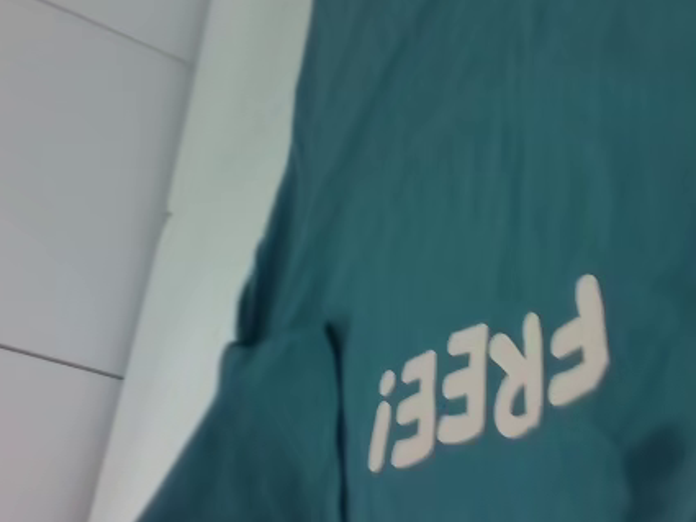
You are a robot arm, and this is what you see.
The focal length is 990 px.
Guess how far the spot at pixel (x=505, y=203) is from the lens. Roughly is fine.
465 mm
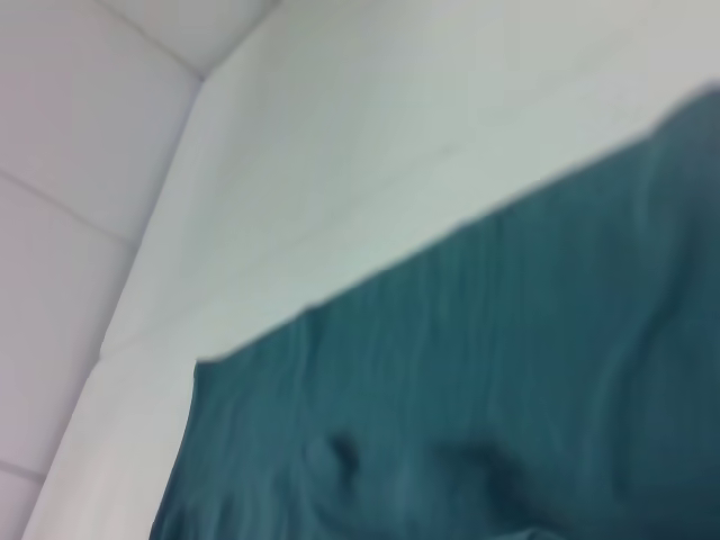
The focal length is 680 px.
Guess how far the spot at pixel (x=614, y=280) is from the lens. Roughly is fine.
351 mm
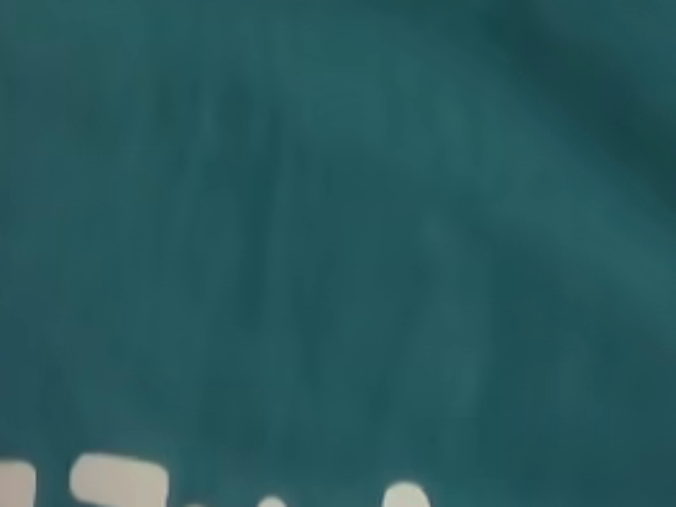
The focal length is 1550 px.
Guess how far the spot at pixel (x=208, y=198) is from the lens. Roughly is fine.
390 mm
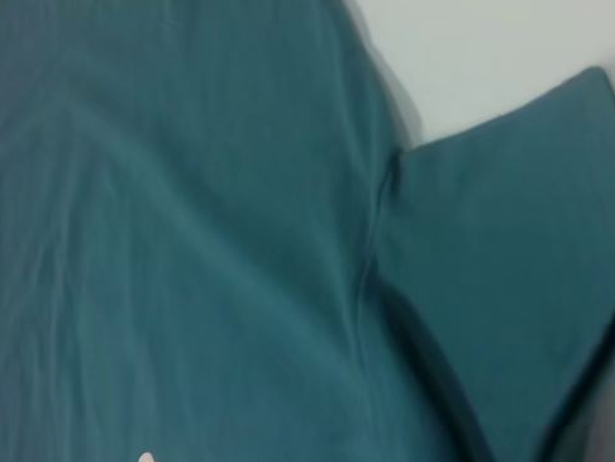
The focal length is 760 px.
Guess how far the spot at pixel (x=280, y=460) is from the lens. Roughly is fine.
290 mm
